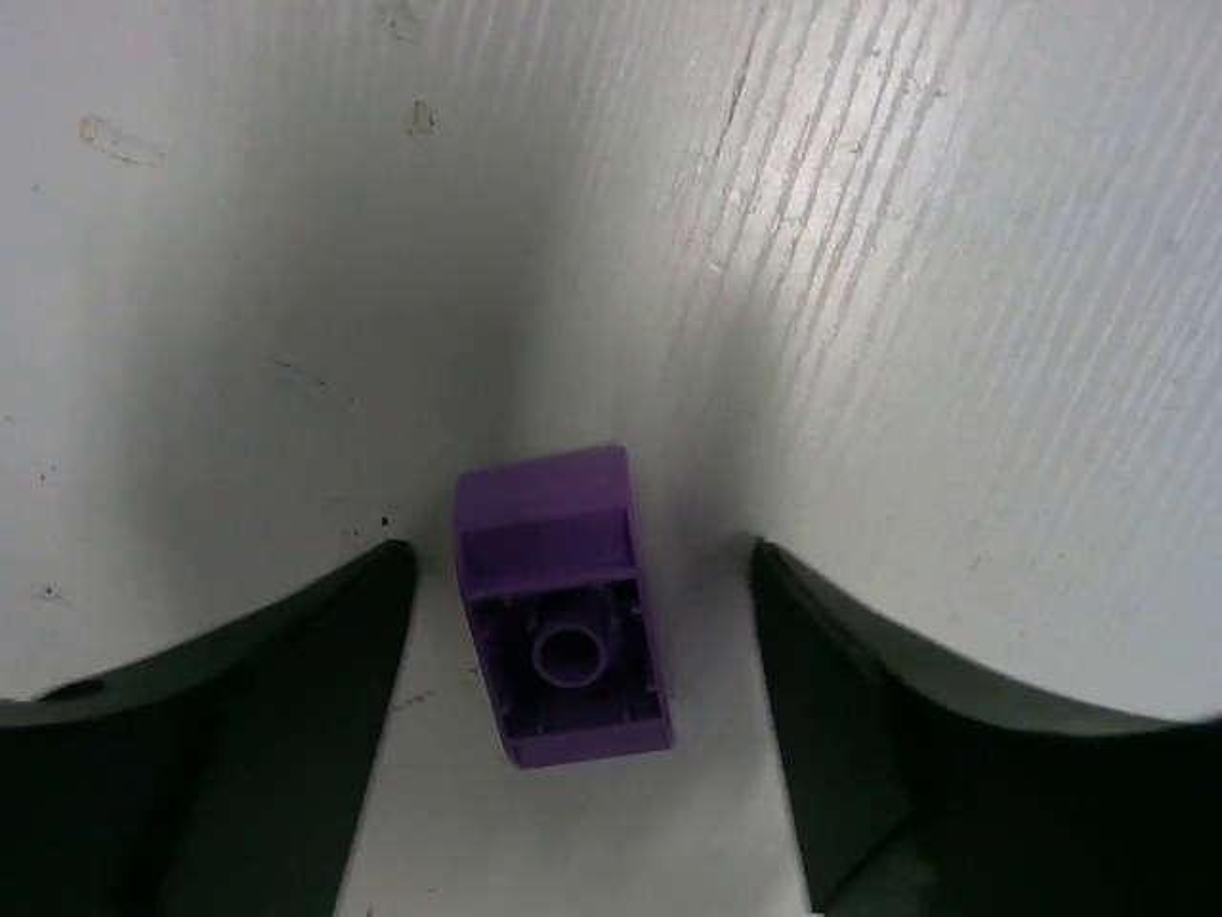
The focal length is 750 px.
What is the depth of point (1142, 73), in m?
0.119
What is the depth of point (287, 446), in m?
0.141
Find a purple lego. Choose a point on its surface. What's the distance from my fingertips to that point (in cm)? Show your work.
Where the fingertips would meet: pixel (579, 553), depth ~ 14.9 cm
Purple lego: pixel (545, 545), depth ~ 12.6 cm
Ahead = object depth - fingertip depth = 12.6 - 14.9 = -2.3 cm
Right of the fingertips ~ -0.5 cm
Down from the fingertips ~ -0.4 cm
Straight-line distance = sqrt(ahead**2 + right**2 + down**2) = sqrt((-2.3)**2 + (-0.5)**2 + (-0.4)**2) = 2.4 cm
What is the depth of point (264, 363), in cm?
13.6
